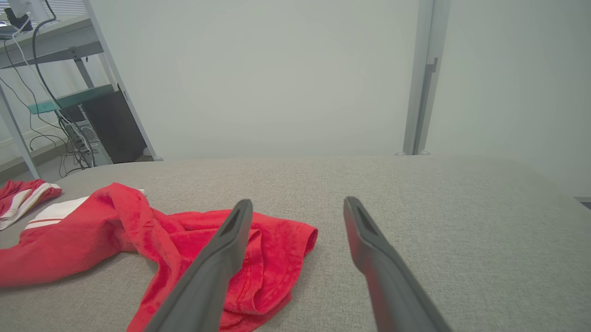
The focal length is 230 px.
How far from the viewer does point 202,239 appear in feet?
0.753

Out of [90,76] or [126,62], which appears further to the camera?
[90,76]

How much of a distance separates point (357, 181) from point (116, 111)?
70.71 inches

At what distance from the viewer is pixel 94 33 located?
2.552 ft

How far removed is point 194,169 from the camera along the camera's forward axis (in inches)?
18.39

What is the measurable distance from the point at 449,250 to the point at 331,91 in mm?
560

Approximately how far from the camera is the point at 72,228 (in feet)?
0.813

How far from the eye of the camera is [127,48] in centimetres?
73.1

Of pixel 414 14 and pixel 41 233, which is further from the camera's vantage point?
pixel 414 14

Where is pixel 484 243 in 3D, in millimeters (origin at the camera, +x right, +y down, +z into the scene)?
(201, 62, 237)

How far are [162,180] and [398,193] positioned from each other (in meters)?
0.418

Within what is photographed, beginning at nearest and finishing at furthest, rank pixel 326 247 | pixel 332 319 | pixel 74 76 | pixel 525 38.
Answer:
pixel 332 319 → pixel 326 247 → pixel 525 38 → pixel 74 76

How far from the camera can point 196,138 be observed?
0.862m

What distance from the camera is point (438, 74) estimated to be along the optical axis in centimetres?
59.2

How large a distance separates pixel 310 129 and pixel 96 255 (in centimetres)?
62.5

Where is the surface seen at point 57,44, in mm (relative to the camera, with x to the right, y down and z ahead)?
(-923, -546, 825)

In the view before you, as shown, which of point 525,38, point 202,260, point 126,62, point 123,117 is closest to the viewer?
point 202,260

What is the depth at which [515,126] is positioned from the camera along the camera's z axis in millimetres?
615

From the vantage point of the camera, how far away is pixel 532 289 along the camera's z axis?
0.191 metres

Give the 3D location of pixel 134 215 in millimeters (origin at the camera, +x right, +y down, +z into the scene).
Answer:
(-175, 33, 244)

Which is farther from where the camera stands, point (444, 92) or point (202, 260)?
point (444, 92)

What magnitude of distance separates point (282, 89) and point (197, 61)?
283 mm

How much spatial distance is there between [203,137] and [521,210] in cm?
88.2
